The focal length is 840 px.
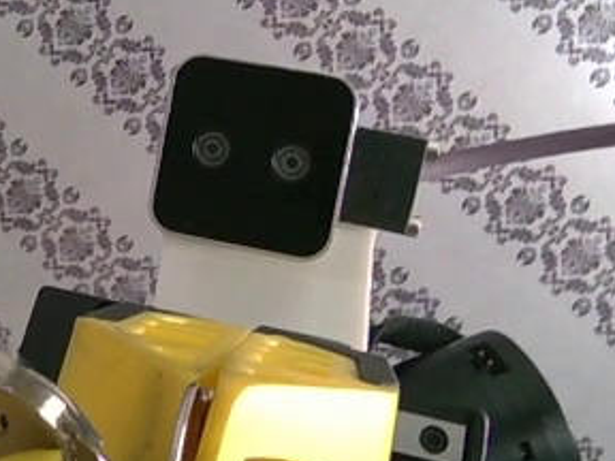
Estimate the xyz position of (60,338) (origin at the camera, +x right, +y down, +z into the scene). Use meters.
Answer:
(-0.053, 0.024, 0.178)

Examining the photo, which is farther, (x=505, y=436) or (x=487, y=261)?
(x=487, y=261)

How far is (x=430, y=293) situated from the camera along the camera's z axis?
70.6 cm

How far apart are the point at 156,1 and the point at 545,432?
19.43 inches

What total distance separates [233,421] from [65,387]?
0.034 meters

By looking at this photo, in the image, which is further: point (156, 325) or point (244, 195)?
point (244, 195)

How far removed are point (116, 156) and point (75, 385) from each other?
56.9 centimetres

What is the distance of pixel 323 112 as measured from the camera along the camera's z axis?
0.629 ft

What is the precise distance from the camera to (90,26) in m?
0.649

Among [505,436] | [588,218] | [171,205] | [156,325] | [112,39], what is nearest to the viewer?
[156,325]

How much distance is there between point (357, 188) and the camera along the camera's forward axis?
7.79 inches

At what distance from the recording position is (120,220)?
67.9cm

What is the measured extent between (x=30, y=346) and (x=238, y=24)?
0.512 meters

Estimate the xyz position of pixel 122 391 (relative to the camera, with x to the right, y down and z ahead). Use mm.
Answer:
(-25, 22, 111)

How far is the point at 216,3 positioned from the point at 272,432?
586mm

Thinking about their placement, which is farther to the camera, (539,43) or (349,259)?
(539,43)

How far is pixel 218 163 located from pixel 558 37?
539mm

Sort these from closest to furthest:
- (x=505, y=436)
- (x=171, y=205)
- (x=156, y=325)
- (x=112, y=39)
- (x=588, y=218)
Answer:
(x=156, y=325), (x=171, y=205), (x=505, y=436), (x=112, y=39), (x=588, y=218)

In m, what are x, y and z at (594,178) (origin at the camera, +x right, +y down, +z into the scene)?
(0.216, -0.041, 0.694)

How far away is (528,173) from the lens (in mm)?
691

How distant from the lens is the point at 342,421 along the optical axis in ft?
0.382

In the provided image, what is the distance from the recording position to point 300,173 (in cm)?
19.3

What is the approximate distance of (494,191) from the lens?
69.3cm
